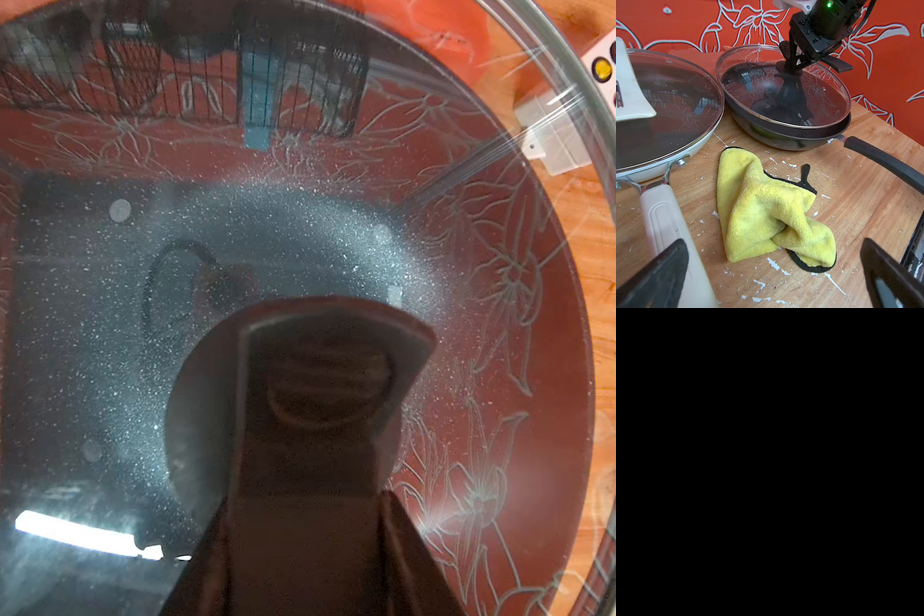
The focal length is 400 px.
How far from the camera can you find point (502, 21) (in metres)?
0.113

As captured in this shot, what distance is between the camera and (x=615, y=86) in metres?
0.264

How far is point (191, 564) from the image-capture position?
0.077 m

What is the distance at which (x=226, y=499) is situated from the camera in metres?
0.075

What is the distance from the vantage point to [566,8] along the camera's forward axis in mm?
298
